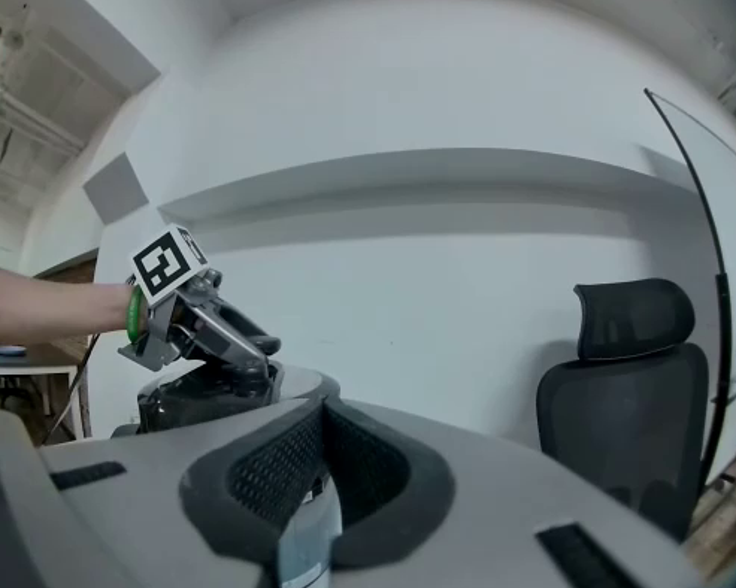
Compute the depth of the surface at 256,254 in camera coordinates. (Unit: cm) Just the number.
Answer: 63.2
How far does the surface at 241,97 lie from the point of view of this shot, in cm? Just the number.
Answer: 50.6
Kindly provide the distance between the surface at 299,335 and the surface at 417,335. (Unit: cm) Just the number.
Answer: 30.9
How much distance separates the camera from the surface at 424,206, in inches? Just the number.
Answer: 23.8
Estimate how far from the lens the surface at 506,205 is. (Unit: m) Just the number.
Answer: 0.583
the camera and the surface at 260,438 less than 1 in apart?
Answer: no
